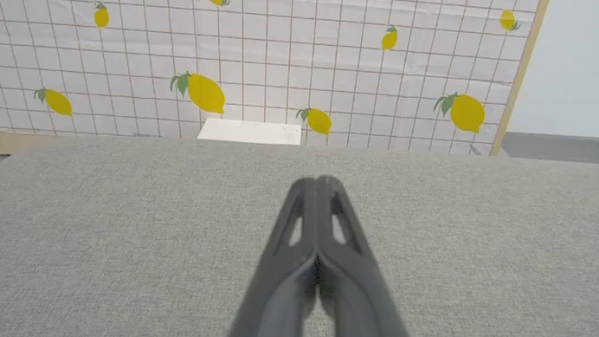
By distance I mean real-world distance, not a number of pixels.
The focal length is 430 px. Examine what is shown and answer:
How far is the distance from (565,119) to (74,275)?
47.36 inches

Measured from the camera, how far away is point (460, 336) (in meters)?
0.25

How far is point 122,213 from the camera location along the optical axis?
33.9 cm

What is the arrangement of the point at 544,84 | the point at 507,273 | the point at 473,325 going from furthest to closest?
the point at 544,84, the point at 507,273, the point at 473,325

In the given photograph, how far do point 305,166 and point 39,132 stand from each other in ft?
2.68

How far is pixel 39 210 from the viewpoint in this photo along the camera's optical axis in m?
0.34

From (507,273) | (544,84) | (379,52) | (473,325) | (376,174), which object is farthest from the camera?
(544,84)

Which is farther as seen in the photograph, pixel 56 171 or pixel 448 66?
pixel 448 66

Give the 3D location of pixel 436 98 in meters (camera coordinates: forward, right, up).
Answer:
(0.900, 0.289, 0.149)

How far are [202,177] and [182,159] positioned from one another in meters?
0.04

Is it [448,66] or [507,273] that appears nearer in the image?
[507,273]

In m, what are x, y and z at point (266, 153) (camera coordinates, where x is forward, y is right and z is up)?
(0.428, -0.034, 0.015)

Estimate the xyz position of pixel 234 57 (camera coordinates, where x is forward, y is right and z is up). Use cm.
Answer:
(86.6, -13.4, 22.7)

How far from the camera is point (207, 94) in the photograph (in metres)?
0.91

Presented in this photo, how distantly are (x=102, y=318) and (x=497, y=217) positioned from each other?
0.30 m

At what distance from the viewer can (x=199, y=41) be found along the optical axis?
2.781 feet

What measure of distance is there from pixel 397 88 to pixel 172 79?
0.47 m

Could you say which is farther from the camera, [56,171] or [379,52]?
[379,52]

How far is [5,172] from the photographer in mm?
393

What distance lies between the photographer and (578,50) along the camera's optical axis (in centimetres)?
101.7

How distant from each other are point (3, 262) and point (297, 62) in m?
0.67

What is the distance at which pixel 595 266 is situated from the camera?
0.31m

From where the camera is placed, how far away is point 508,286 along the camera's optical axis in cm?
28.7
